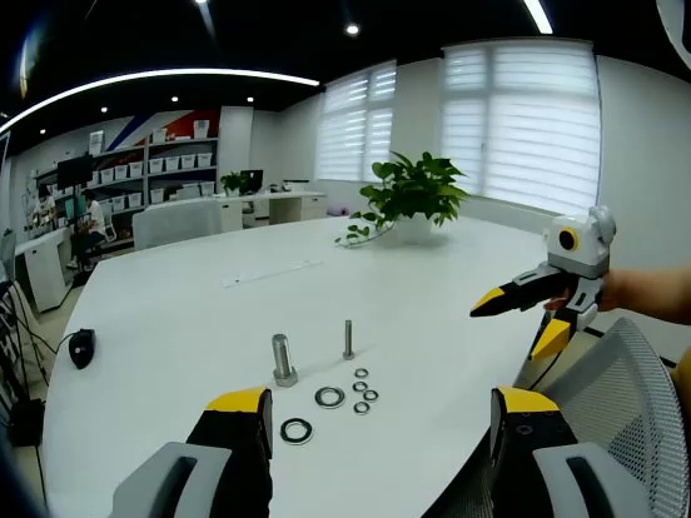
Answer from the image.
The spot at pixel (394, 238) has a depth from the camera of 1.11 m.
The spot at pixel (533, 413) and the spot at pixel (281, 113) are 5.56 m apart.
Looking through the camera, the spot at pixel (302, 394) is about 0.30 m away.
